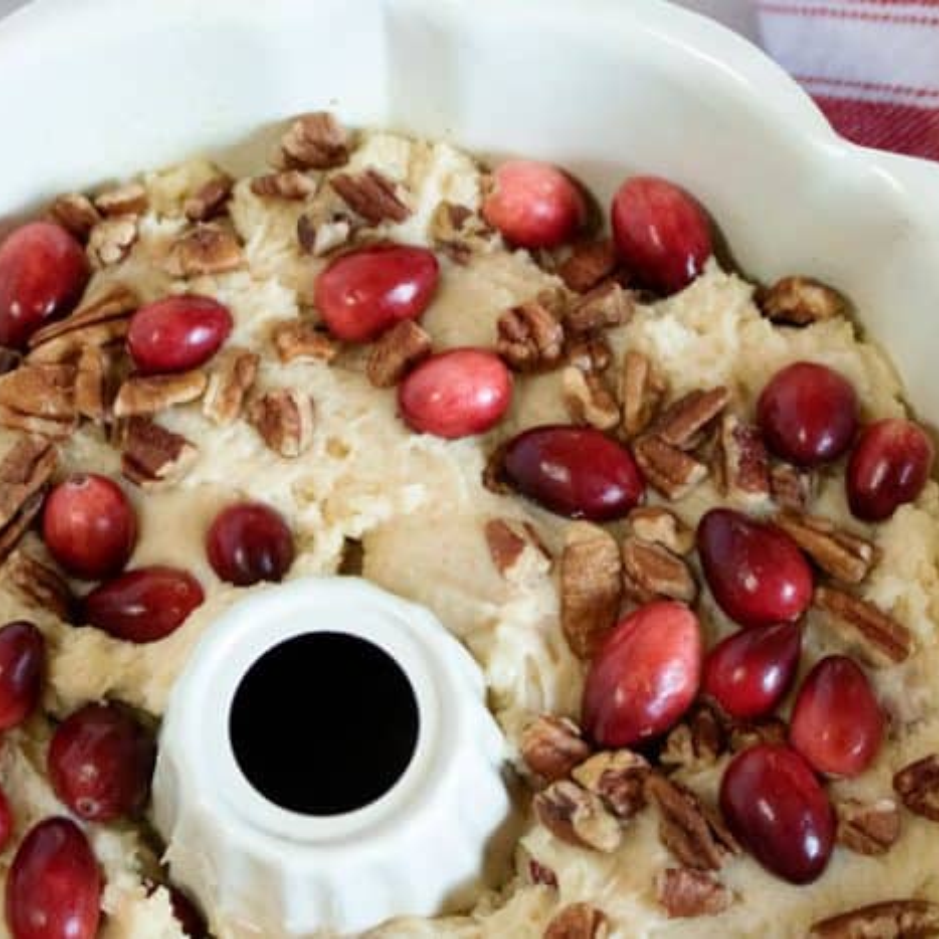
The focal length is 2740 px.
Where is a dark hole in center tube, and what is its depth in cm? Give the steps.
Location: (324, 724)
Opposite edges: (234, 748), (413, 698)
Size in the image = √((413 - 234)² + (748 - 698)²) = 186 px
Actual size ≈ 2.4 cm
Distance from the camera = focal length · actual size / size in the image = 2740 · 2.4 / 186 = 35.4 cm
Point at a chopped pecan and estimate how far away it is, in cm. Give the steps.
Location: (590, 586)
Opposite edges: (586, 658), (590, 523)
Size in the image = √((590 - 586)² + (658 - 523)²) = 135 px
Actual size ≈ 1.8 cm
Distance from the camera = focal length · actual size / size in the image = 2740 · 1.8 / 135 = 36.5 cm
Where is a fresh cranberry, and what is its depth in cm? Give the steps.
Location: (574, 471)
Opposite edges: (503, 451), (642, 491)
Size in the image = √((642 - 503)² + (491 - 451)²) = 145 px
Actual size ≈ 1.9 cm
Distance from the camera = focal length · actual size / size in the image = 2740 · 1.9 / 145 = 35.9 cm
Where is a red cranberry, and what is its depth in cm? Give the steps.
Location: (642, 676)
Opposite edges: (602, 746), (684, 606)
Size in the image = √((684 - 602)² + (746 - 606)²) = 162 px
Actual size ≈ 2.1 cm
Distance from the camera = focal length · actual size / size in the image = 2740 · 2.1 / 162 = 35.5 cm
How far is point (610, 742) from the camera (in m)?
0.349
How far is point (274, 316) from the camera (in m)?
0.381
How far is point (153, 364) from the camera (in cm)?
37.5
